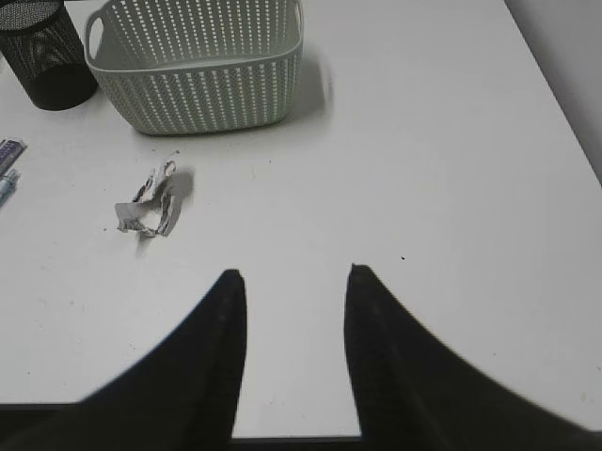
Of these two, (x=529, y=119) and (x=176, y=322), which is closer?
(x=176, y=322)

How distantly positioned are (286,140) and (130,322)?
228 mm

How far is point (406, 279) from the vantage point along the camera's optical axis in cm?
37.2

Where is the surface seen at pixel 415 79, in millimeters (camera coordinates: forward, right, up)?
(522, 127, 145)

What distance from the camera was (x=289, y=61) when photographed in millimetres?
423

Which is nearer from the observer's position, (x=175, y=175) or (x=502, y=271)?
(x=502, y=271)

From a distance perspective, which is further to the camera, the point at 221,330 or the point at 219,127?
the point at 219,127

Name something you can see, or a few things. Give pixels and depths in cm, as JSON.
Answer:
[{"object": "paper", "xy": [150, 207], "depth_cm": 41.8}]

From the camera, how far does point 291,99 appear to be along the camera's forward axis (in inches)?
18.61

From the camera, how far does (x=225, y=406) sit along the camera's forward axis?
9.1 cm

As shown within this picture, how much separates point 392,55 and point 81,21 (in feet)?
1.370

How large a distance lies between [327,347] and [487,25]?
454 millimetres

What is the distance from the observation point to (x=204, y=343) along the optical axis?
0.271ft

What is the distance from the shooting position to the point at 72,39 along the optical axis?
1.622ft

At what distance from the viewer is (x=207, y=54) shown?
554mm

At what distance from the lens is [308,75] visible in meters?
0.537

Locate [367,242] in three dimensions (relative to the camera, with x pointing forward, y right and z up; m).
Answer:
(0.394, 0.055, -0.030)

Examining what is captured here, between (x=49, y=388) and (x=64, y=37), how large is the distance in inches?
13.68
